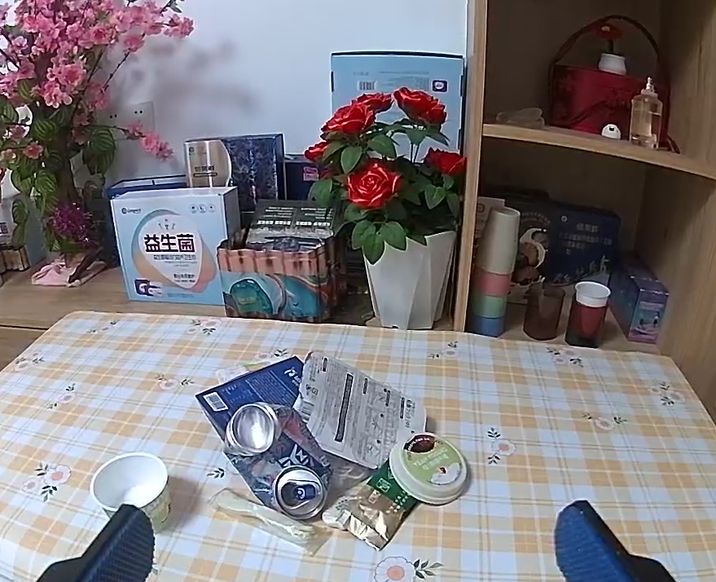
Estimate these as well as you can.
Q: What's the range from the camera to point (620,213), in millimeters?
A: 980
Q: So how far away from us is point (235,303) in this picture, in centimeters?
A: 90.5
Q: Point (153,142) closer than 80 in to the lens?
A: yes
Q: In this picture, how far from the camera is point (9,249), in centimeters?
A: 122.5
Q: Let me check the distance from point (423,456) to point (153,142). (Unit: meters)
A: 0.925
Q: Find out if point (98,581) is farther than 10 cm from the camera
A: no
